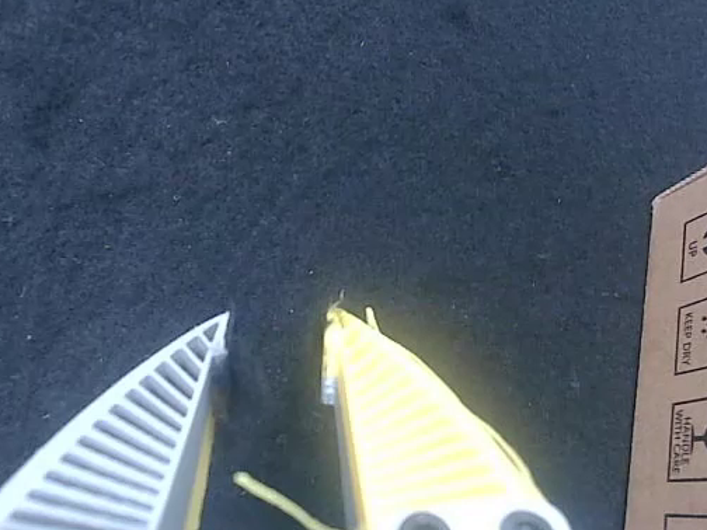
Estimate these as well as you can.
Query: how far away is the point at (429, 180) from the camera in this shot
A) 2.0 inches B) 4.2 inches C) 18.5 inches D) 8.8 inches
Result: D
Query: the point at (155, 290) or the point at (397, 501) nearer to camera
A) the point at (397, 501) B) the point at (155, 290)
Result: A
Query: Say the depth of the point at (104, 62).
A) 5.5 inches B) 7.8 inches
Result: B
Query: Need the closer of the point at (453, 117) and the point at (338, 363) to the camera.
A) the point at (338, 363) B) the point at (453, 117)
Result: A
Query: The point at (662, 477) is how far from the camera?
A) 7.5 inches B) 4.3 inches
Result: A
